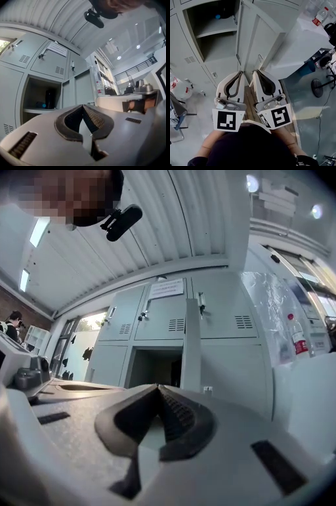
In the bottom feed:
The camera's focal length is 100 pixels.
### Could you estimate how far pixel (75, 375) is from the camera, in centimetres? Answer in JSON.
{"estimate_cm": 146.8}

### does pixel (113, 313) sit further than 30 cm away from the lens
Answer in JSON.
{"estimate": true}

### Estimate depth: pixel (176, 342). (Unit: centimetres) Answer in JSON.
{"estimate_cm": 40.5}

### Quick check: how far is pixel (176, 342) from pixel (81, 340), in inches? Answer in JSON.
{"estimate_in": 99.6}

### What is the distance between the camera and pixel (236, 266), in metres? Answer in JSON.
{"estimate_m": 1.075}

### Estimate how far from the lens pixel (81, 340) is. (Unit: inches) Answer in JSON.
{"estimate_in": 73.3}

